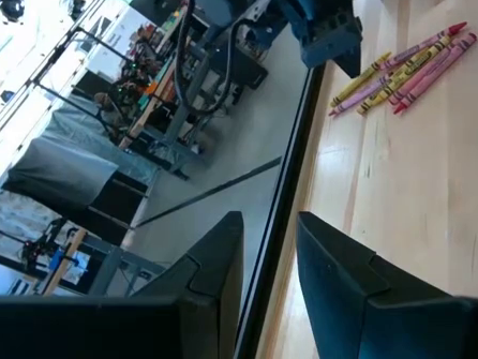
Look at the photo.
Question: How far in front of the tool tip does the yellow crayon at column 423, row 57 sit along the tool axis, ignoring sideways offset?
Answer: Around 267 mm forward.

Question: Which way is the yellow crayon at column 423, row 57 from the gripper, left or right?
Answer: Right!

